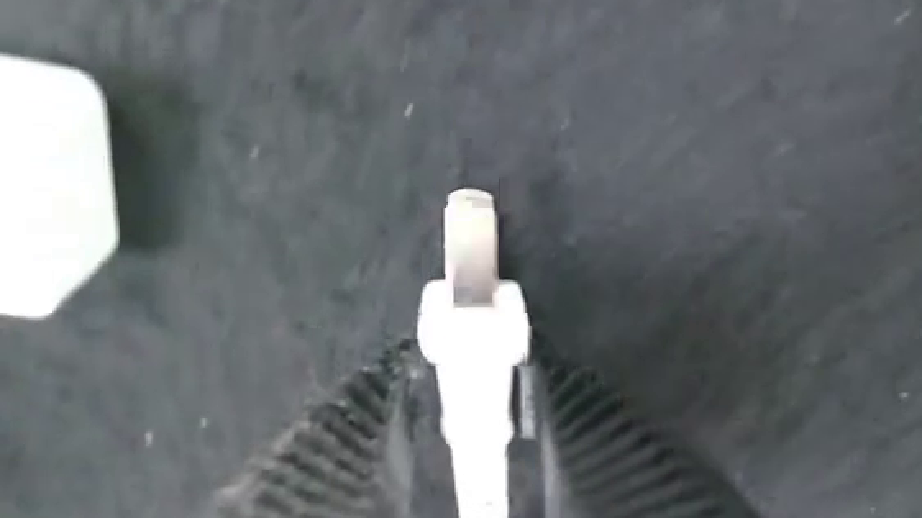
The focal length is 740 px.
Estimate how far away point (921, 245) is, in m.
0.11
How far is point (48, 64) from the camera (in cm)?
10.3
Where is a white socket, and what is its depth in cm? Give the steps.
Pixel: (50, 204)
Opposite edges: (59, 66), (59, 305)
Span in pixels = 305 - 66 = 239 px
Actual span: about 3.3 cm
Depth = focal length * actual span / span in pixels = 740 * 3.3 / 239 = 10.2 cm
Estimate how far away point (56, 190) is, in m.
0.10
